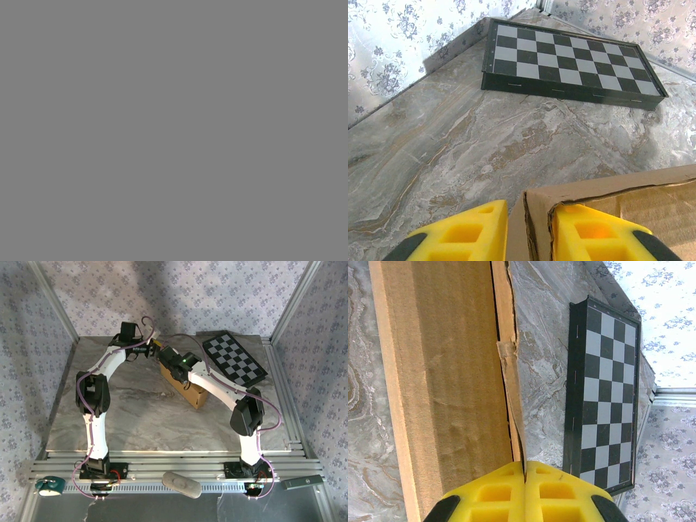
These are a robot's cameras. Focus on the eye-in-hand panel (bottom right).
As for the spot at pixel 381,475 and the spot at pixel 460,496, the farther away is the spot at pixel 381,475.
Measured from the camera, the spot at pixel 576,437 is 0.355 m away.
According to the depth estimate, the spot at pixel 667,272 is 0.358 m from the camera.
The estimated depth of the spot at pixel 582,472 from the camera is 0.349 m.
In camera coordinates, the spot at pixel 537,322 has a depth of 0.343 m.
